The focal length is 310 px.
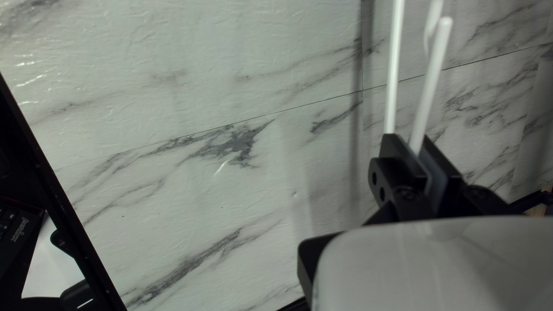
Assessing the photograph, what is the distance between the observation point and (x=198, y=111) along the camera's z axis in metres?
0.279

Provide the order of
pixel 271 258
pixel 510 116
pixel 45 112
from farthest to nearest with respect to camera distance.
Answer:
pixel 510 116 → pixel 271 258 → pixel 45 112

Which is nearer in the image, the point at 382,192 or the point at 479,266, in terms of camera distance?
the point at 479,266

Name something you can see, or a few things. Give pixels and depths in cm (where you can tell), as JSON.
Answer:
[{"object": "bench", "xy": [172, 130], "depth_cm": 27.6}, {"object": "single hanger", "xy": [392, 78]}]

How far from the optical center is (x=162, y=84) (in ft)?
0.852

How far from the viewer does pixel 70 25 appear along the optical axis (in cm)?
22.2

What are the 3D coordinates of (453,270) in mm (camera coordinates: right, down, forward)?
(37, 24, 65)

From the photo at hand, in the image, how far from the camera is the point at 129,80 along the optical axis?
0.249m

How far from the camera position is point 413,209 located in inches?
4.06

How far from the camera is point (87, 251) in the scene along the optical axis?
286mm

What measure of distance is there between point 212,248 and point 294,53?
0.734 ft

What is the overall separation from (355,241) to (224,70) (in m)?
0.234

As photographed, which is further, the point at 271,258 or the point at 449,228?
the point at 271,258

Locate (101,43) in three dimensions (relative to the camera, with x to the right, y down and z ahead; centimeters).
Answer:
(-13.4, -8.8, 23.2)

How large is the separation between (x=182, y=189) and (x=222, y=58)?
13.1 cm

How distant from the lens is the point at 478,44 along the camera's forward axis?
0.390m

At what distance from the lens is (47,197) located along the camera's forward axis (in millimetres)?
258

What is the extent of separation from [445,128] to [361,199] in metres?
0.154
